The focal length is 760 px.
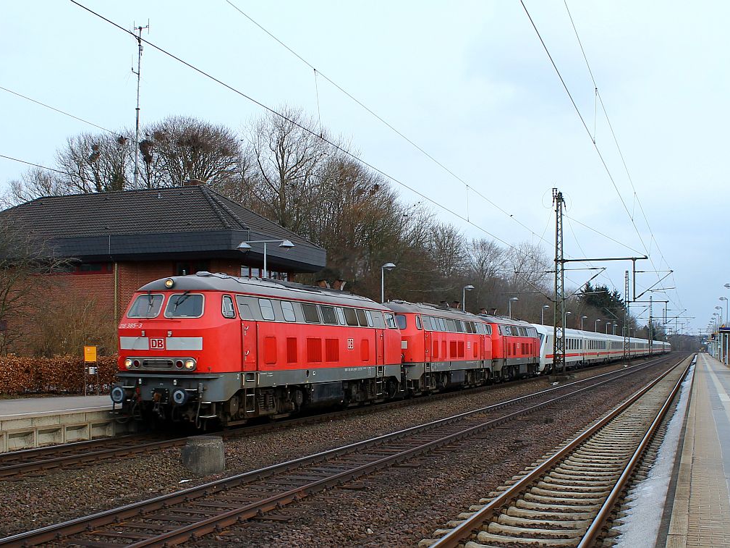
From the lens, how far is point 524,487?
10848 millimetres

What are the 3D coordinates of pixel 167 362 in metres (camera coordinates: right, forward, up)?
(-3.95, 15.24, -1.76)

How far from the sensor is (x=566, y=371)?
54730 mm

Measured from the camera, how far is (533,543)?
813 cm

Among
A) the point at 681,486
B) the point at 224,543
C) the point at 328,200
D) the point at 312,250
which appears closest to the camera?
the point at 224,543

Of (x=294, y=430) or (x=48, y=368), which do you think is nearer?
(x=294, y=430)

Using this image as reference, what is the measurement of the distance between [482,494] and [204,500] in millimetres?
3825

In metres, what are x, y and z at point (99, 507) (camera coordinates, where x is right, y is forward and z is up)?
(-3.36, 9.65, -2.95)

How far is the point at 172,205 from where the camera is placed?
3601cm

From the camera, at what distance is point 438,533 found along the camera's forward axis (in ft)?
27.3

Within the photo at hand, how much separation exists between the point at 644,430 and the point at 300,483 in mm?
10694

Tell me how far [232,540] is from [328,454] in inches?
213

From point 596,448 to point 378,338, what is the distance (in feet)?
30.4

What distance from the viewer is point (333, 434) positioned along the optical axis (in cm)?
1713

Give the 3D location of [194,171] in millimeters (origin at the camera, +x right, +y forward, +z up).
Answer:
(-12038, 53736, 7243)

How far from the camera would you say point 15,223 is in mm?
29910

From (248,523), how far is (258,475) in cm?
258

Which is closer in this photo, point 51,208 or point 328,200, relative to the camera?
point 51,208

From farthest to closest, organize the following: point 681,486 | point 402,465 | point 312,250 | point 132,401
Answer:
1. point 312,250
2. point 132,401
3. point 402,465
4. point 681,486

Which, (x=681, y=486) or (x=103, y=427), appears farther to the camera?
(x=103, y=427)

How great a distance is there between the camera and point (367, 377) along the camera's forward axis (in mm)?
22766

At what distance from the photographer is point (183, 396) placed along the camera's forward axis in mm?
14724

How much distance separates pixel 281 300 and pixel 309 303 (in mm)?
1442
